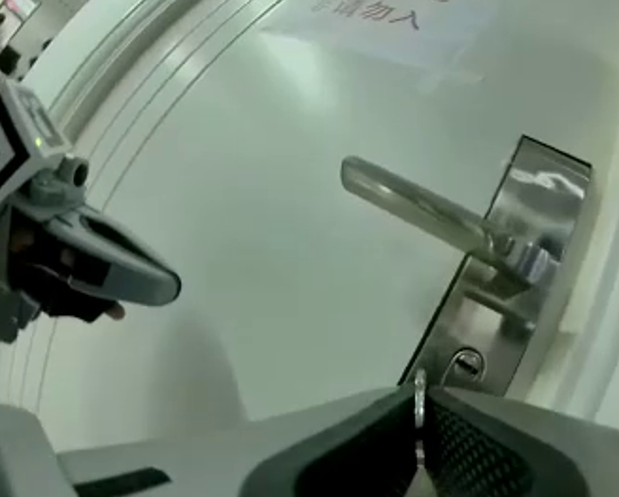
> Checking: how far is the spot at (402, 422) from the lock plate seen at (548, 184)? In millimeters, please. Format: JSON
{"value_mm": 208}
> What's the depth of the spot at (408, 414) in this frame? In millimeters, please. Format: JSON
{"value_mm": 90}
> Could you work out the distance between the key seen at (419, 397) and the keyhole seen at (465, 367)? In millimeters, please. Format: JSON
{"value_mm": 92}
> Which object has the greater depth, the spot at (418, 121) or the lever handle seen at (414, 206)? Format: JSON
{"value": "spot at (418, 121)"}
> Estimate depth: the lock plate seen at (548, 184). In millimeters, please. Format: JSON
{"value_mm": 168}
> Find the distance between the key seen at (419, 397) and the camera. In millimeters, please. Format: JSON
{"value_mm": 92}
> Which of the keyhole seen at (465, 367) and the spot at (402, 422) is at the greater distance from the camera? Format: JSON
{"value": "keyhole seen at (465, 367)"}
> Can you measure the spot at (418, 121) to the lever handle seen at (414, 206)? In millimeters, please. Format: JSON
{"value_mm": 139}
